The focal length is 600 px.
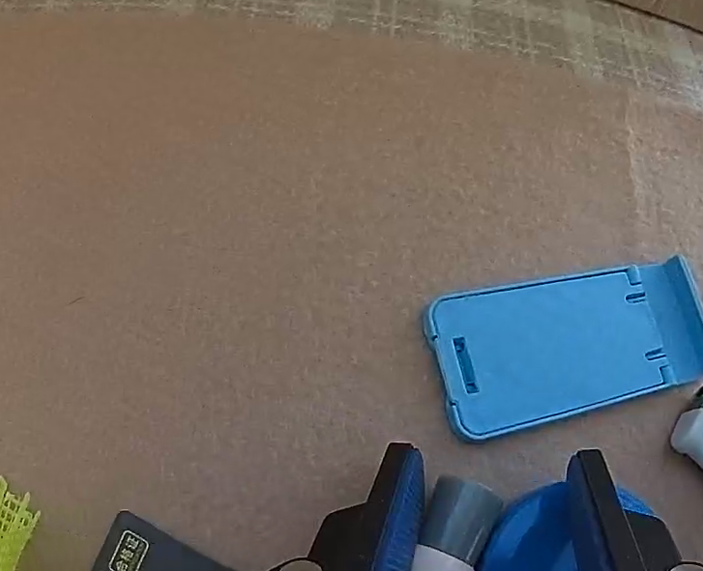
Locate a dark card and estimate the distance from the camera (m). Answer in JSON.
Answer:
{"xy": [143, 565], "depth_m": 0.116}

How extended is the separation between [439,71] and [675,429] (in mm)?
128

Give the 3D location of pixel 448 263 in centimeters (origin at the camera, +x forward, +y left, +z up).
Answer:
(15.2, -2.5, 0.6)

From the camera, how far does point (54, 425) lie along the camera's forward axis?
127 mm

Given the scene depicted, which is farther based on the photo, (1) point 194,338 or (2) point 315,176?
(2) point 315,176

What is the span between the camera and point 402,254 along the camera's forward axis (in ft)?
0.50

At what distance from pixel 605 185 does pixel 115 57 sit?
0.16m

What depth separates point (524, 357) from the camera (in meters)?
0.14

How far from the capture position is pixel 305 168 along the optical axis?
0.522ft

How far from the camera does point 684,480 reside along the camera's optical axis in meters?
0.13

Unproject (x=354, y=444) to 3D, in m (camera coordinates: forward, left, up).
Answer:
(0.132, 0.000, -0.036)

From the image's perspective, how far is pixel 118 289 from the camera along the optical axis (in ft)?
0.46

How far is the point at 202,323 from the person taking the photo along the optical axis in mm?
140

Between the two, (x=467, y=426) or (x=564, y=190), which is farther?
(x=564, y=190)

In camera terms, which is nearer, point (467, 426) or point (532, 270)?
point (467, 426)

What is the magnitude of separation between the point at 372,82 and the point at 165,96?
0.205 feet

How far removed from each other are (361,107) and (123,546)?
13.2 centimetres

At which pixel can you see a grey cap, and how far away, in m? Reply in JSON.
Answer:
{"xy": [461, 519], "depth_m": 0.113}

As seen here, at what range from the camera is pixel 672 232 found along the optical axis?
0.538ft
